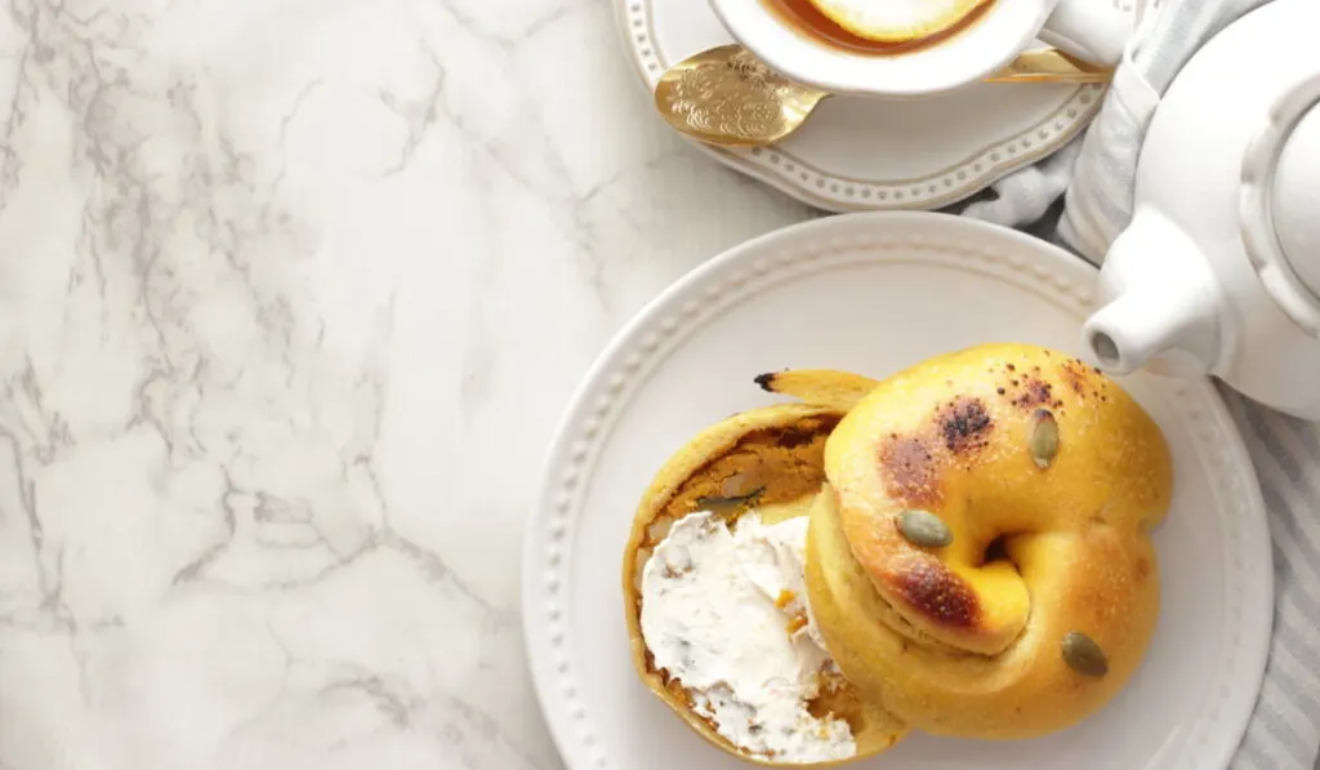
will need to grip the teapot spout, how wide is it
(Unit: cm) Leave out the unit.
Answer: 4.0
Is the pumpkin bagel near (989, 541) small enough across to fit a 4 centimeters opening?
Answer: no
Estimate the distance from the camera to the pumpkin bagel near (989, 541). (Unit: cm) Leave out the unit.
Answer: 55.0
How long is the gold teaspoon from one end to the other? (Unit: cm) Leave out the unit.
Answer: 13.3
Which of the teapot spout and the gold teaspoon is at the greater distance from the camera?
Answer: gold teaspoon
